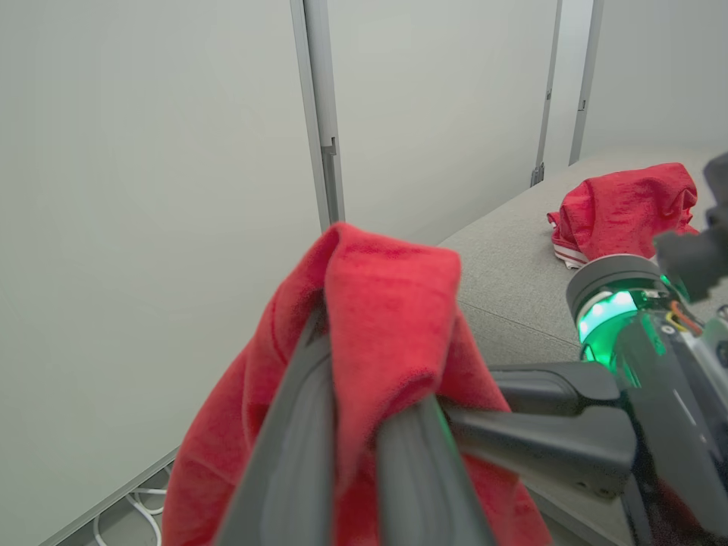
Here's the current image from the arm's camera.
far object the spot at pixel (494, 400) vs the seat located at (513, 265) - The seat located at (513, 265)
the spot at pixel (594, 224) distance from lens - 43.6cm
lens-to-spot at pixel (688, 92) distance - 106.6cm
the spot at pixel (443, 68) distance from viewpoint - 85.8cm
estimated 3D distance, the seat located at (513, 265) to the spot at pixel (443, 68) - 59.3cm
est. distance the spot at pixel (234, 182) to the spot at pixel (594, 224) - 49.6cm
measured distance the spot at pixel (688, 92) to the spot at pixel (494, 400) - 146.4cm
